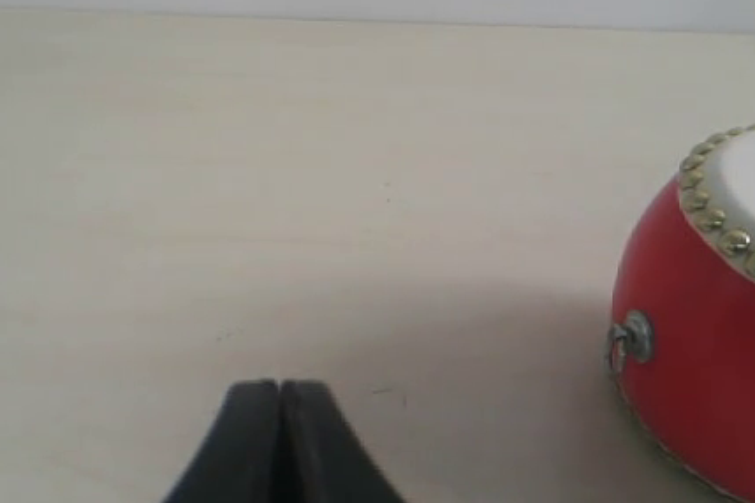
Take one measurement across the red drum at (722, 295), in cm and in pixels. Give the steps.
True size ≈ 12.8 cm
Endpoints: (722, 134), (722, 491)
Size in the image = 491 - 134 = 357 px
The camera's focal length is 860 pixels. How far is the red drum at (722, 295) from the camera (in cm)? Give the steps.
Depth = focal length · true size / size in the image = 860 · 12.8 / 357 = 30.8 cm
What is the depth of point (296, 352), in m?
0.373
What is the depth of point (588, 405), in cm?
35.5
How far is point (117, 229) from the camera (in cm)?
44.0
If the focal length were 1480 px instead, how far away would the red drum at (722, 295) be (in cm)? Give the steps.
Depth = focal length · true size / size in the image = 1480 · 12.8 / 357 = 53.1 cm
